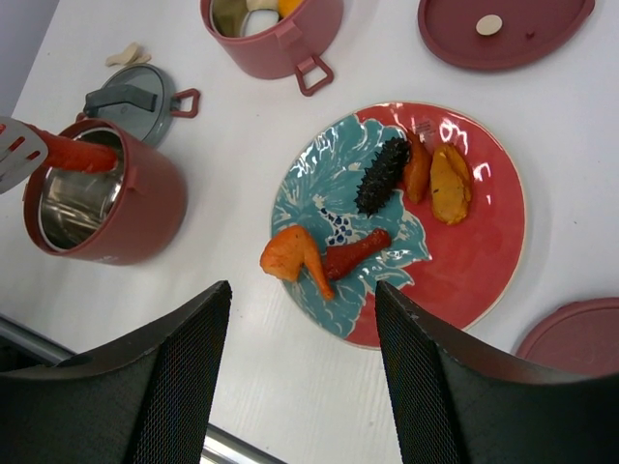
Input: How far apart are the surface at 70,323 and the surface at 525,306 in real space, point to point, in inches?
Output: 19.5 in
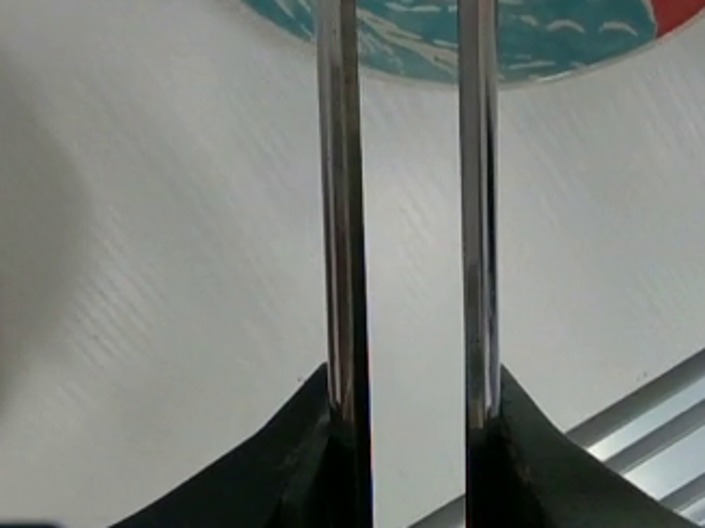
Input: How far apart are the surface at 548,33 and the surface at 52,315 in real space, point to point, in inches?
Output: 7.2 in
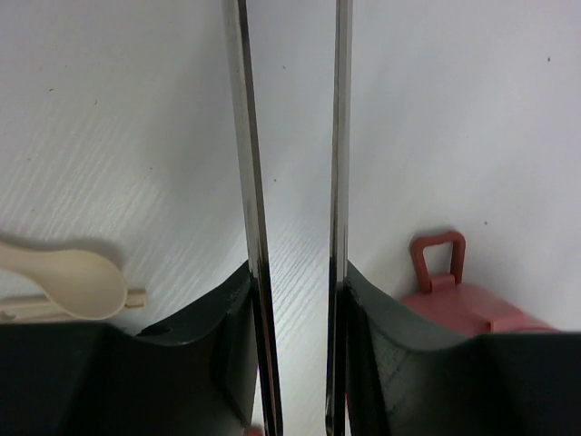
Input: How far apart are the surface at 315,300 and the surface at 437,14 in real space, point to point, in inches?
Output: 7.3 in
